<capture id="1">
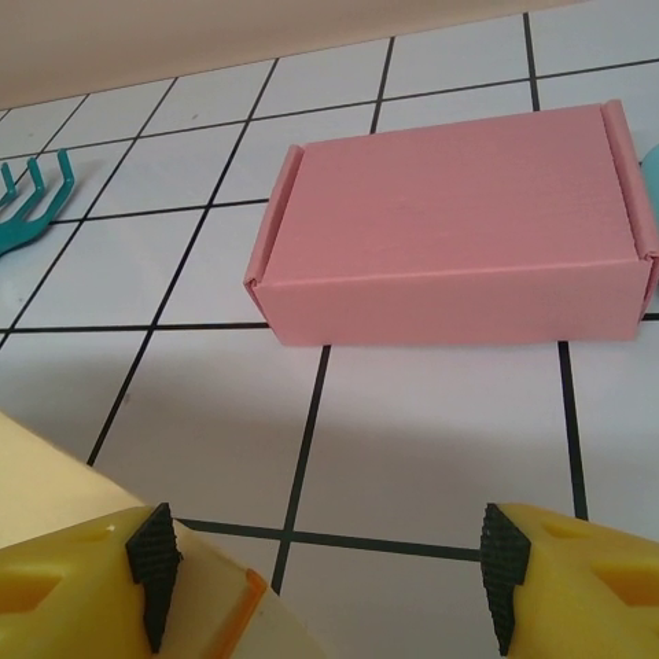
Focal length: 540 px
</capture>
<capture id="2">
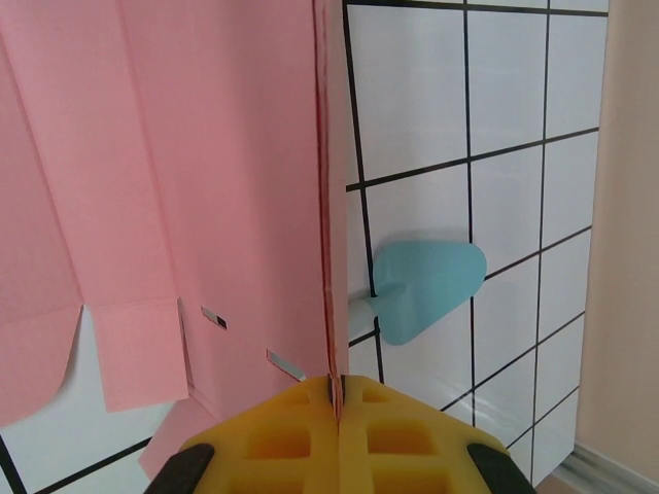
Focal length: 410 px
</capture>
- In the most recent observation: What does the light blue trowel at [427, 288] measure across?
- 66 mm
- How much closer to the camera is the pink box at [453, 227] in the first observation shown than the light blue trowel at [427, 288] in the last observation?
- 55 mm
